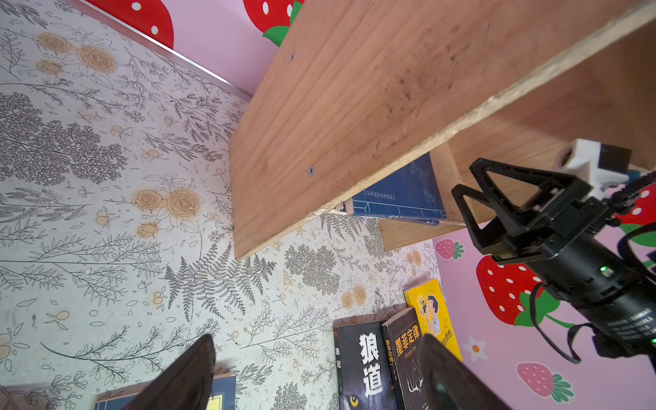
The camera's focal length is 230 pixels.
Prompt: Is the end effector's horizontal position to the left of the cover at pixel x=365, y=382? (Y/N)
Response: Y

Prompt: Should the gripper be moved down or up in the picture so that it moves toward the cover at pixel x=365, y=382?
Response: down

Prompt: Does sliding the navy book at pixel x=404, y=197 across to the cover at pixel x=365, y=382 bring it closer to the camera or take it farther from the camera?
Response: farther

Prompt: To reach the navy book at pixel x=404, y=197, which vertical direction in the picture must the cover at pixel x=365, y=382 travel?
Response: up

